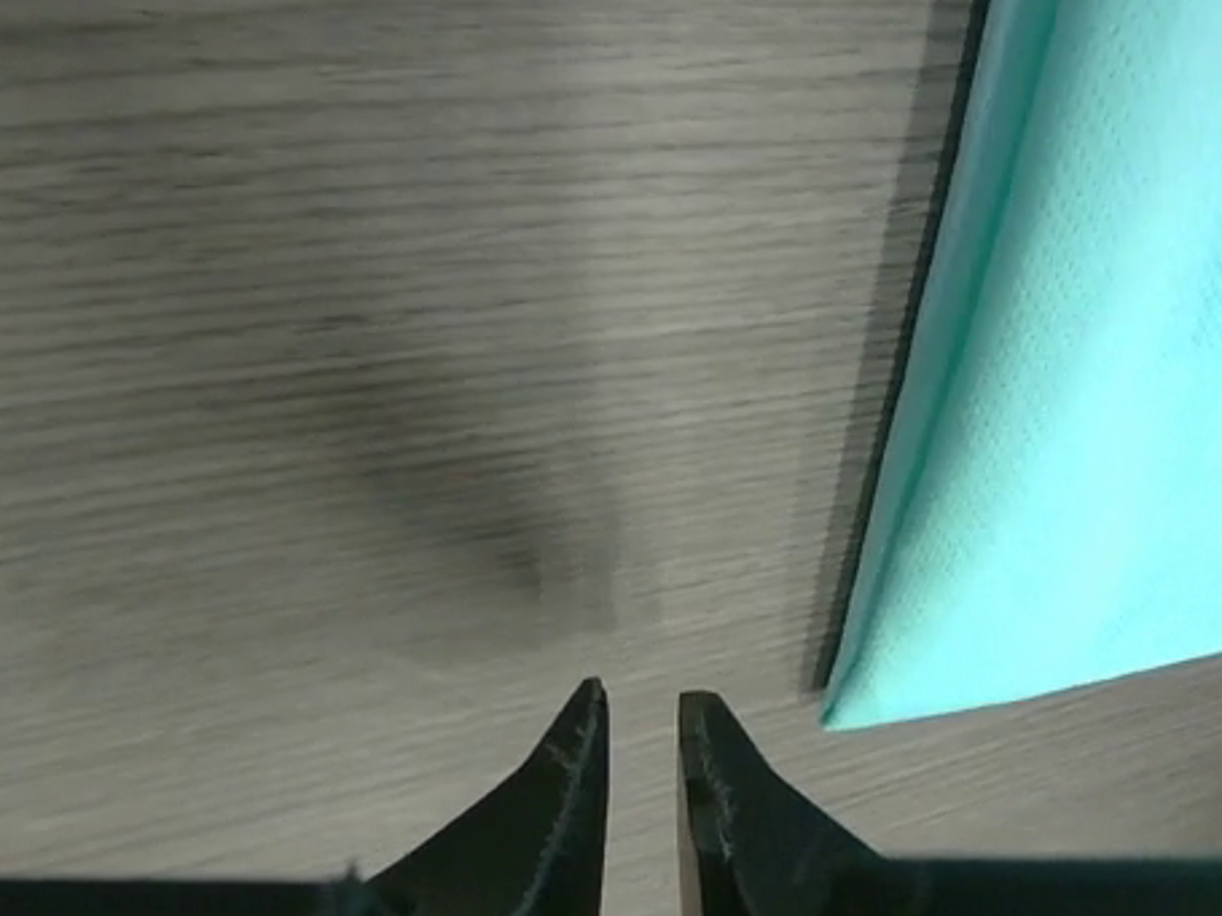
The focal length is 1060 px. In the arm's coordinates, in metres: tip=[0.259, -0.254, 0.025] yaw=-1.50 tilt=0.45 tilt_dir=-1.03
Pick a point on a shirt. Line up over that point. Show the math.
Shirt: at (1207, 331)
Spot straight below the gripper: (605, 635)
Error right in the image ≈ 0.091 m
Error up in the image ≈ 0.040 m
Image right, in the arm's axes = (cos(yaw), sin(yaw)) = (cos(-1.50), sin(-1.50)) = (0.071, -0.997)
Image up, in the arm's axes = (-sin(yaw), cos(yaw)) = (0.997, 0.071)
Move = error right × image right + error up × image up = 0.091 × (0.071, -0.997) + 0.040 × (0.997, 0.071) = (0.046, -0.088) m
New position = tip + move = (0.259, -0.254) + (0.046, -0.088) = (0.305, -0.342) m
Length of the move = √(0.046² + (-0.088)²) = 0.099 m
Lined up already (within 0.02 m)? 0.099 ≥ 0.02, so no
